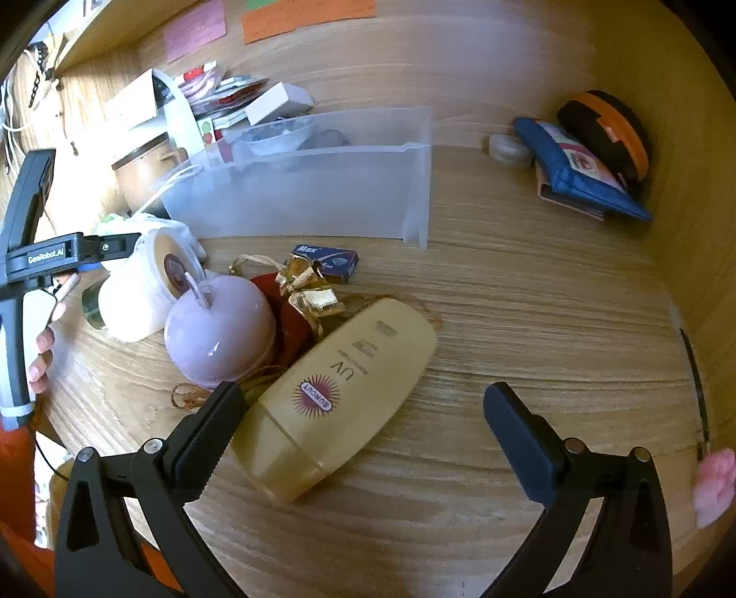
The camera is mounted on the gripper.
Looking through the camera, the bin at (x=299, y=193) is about 19.3cm away.
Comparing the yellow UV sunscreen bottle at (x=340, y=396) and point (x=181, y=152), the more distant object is point (x=181, y=152).
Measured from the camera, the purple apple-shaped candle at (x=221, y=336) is 12.1cm away.
